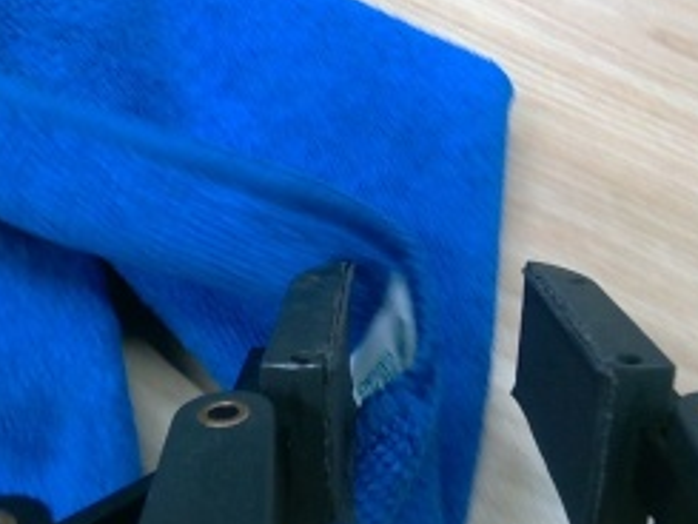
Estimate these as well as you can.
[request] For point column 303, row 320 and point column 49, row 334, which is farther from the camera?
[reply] point column 49, row 334
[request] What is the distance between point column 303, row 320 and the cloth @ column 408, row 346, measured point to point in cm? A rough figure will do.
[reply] 2
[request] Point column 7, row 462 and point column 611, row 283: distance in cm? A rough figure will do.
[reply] 12
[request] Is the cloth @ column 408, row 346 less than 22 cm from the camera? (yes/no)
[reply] yes
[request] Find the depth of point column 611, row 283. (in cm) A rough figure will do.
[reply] 14
